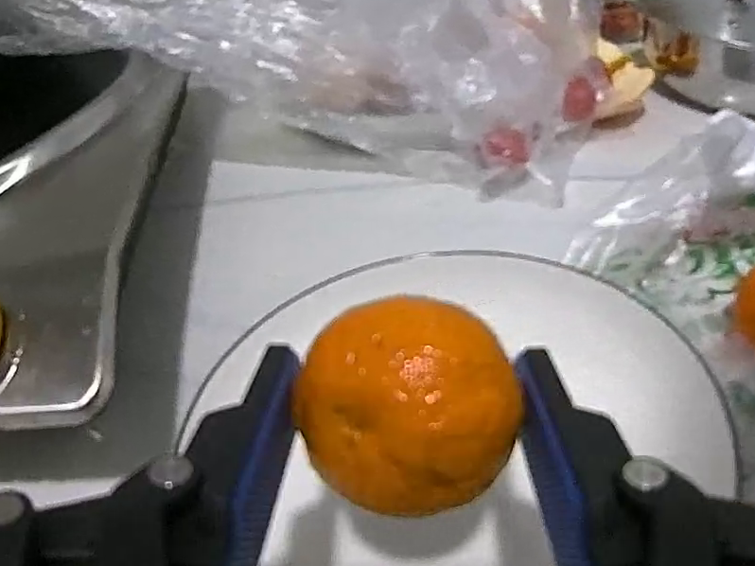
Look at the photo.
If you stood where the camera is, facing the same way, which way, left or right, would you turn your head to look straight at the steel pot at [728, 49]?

Right.

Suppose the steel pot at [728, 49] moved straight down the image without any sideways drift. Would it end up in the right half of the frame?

Yes.

